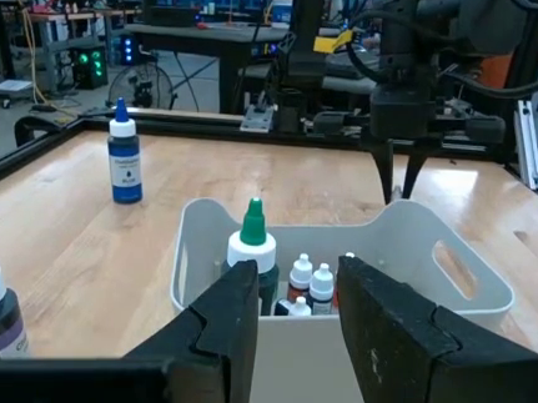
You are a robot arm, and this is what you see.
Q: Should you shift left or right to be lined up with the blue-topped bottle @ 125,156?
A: left
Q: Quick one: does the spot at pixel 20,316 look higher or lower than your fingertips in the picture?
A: lower
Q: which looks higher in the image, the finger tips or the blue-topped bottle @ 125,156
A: the blue-topped bottle @ 125,156
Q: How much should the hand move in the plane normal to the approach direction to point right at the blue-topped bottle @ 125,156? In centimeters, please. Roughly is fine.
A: 15 to the left and 5 down
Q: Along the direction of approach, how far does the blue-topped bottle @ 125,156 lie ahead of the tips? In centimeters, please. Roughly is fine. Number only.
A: 33
